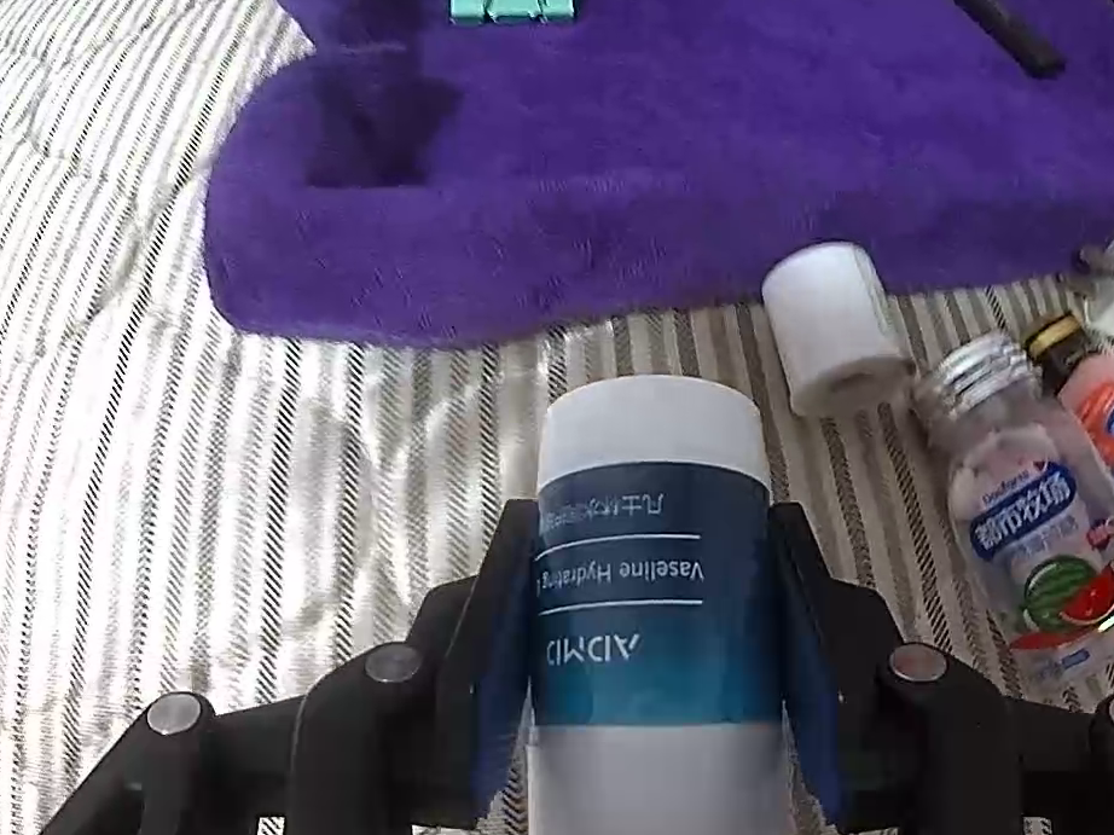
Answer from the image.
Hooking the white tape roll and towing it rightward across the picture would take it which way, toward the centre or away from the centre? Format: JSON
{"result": "away from the centre"}
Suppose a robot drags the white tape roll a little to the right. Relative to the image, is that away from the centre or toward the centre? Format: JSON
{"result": "away from the centre"}
